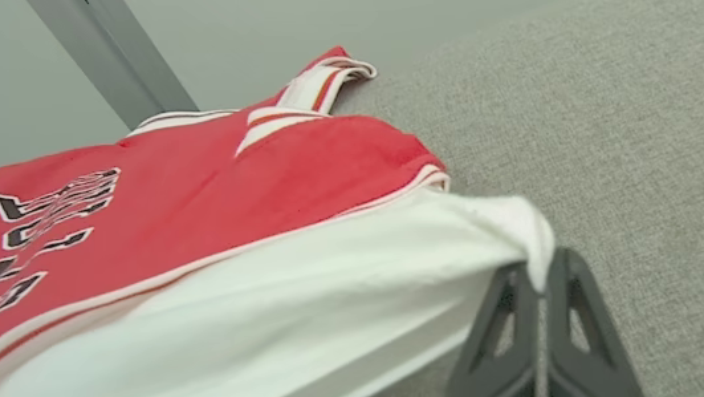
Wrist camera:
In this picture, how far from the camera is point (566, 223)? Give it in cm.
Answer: 19.6 centimeters
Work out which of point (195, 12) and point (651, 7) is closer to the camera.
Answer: point (651, 7)
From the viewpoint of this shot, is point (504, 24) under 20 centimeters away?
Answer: no
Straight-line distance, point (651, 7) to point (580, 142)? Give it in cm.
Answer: 11.8 centimeters
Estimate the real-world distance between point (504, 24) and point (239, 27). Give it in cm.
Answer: 37.1 centimeters
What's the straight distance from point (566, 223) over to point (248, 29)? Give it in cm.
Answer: 52.1 centimeters
